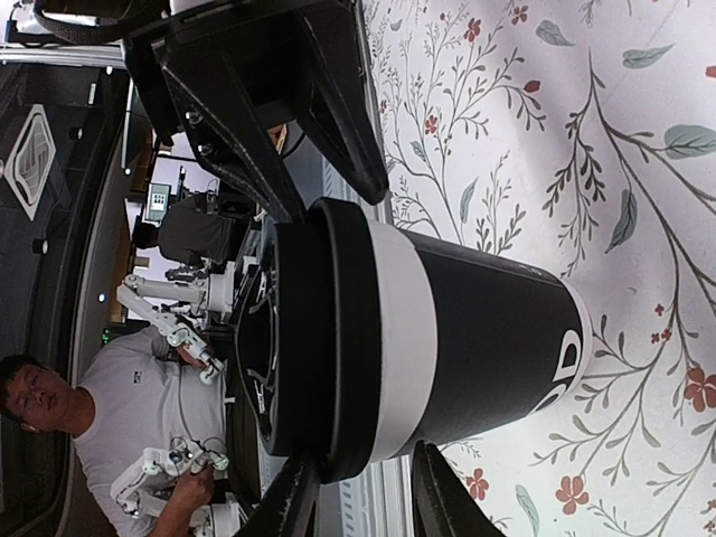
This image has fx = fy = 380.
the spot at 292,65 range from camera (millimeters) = 155
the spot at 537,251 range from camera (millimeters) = 169
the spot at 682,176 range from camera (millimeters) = 103
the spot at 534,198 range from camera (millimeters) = 173
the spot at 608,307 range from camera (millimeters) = 131
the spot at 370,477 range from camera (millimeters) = 283
